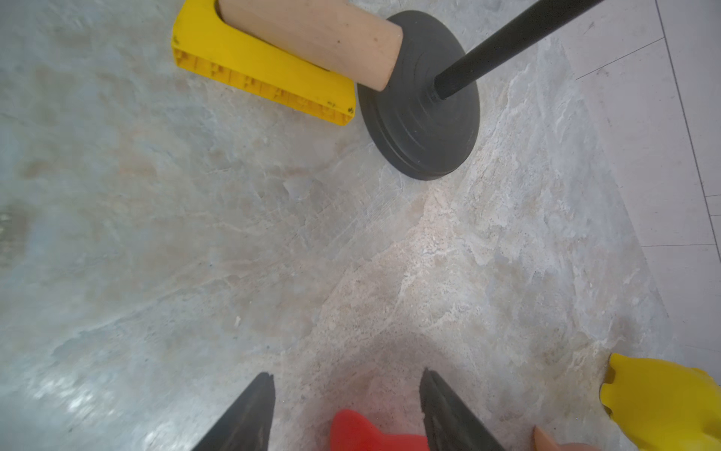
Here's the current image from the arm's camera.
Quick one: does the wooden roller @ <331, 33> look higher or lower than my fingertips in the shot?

higher

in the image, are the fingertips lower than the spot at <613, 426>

no

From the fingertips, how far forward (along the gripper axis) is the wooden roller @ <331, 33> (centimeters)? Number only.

9.2

